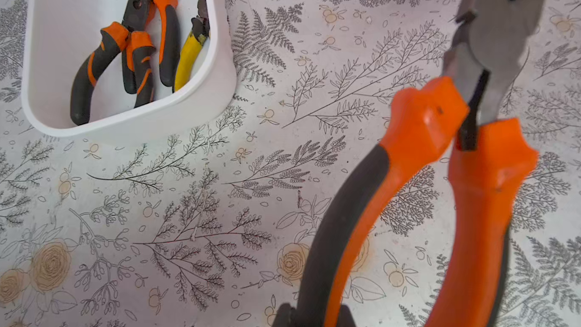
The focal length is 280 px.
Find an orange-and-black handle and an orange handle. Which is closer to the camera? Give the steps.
Orange-and-black handle: pixel (114, 34), depth: about 25.6 cm
Orange handle: pixel (348, 214), depth: about 7.0 cm
Comparison: 7.0 < 25.6
Closer: orange handle
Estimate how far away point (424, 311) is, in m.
0.195
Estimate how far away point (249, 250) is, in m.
0.221
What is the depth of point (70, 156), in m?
0.266
